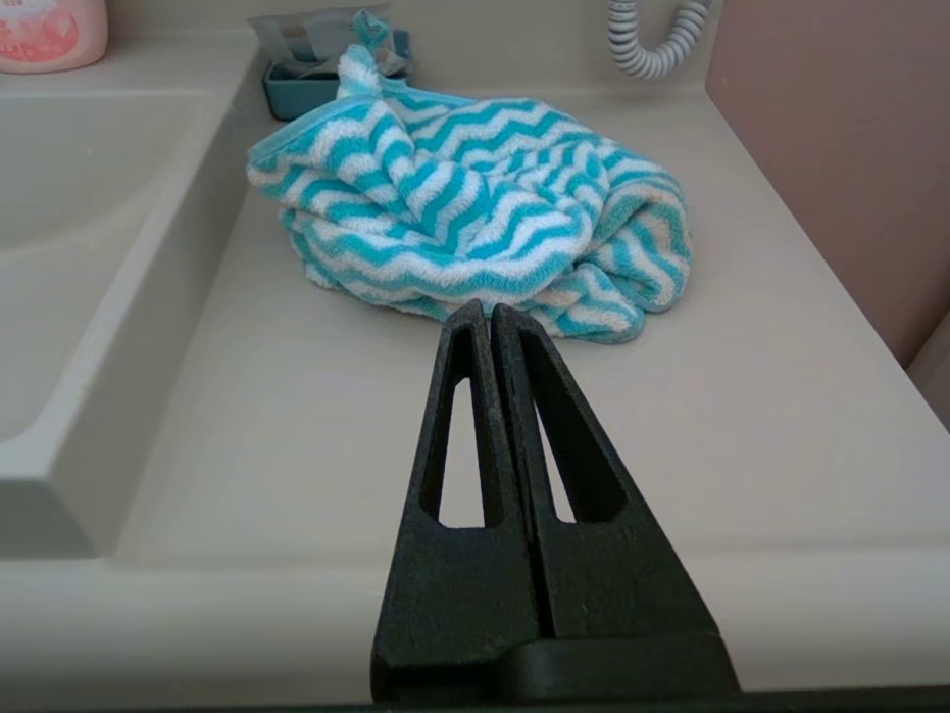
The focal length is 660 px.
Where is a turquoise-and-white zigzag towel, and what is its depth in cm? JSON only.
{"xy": [460, 198], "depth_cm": 30.8}
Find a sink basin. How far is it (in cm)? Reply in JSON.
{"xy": [11, 203], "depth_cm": 47.5}
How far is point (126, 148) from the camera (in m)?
0.455
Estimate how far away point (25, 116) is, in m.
0.447
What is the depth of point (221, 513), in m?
0.295
